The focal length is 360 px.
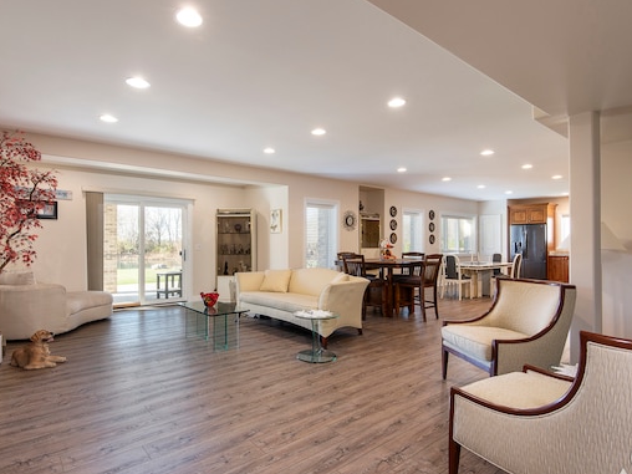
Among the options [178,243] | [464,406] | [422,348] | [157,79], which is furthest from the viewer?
[178,243]

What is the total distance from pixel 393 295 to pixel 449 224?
21.4 ft

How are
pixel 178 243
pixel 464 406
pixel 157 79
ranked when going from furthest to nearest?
pixel 178 243 → pixel 157 79 → pixel 464 406

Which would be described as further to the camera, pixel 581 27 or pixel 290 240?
pixel 290 240

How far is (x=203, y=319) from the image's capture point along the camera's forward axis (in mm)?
4892

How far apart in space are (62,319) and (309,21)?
15.1 ft

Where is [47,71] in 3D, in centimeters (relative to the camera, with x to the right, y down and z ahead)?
(-214, -132, 276)

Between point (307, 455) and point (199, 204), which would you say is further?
point (199, 204)

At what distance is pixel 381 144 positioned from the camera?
5.21 meters

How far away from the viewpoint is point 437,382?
10.9ft

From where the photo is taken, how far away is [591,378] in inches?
54.5

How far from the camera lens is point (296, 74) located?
293 cm

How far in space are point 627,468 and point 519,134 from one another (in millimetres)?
4249

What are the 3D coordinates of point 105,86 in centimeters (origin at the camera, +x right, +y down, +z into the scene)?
(-185, -131, 306)

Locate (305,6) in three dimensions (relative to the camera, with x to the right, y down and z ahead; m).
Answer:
(-0.07, -1.30, 2.08)

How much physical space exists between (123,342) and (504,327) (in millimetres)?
4172

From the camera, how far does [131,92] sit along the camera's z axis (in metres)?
3.22

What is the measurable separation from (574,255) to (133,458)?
3.80 m

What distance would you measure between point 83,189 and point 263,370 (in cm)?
451

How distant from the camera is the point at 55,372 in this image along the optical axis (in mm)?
3293

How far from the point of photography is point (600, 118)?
352 cm

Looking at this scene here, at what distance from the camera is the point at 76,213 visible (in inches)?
223
